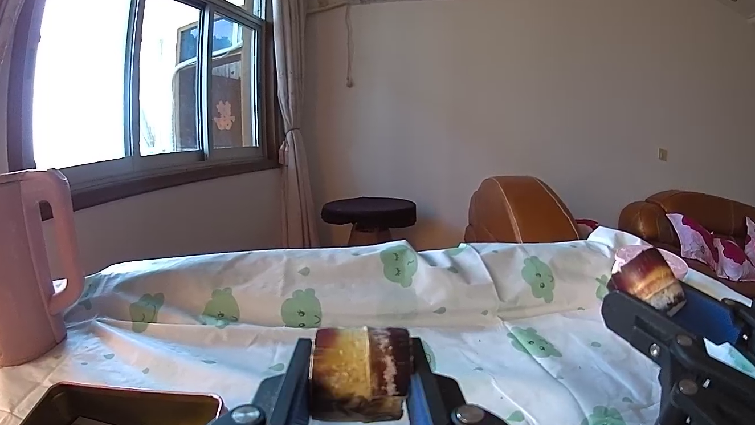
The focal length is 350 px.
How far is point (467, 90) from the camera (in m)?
2.134
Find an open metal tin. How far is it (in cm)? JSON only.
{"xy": [84, 398], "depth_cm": 18.2}
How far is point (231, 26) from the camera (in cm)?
173.9
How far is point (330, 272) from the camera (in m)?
0.392
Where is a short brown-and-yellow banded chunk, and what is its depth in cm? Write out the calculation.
Position in the image: (358, 373)
Endpoints: (310, 373), (410, 375)
Size in the image = sqrt((410 - 310)^2 + (375 - 373)^2) = 100 px
Physical size ≈ 2.9 cm
Depth = focal length * physical size / size in the image = 350 * 2.9 / 100 = 10.2 cm
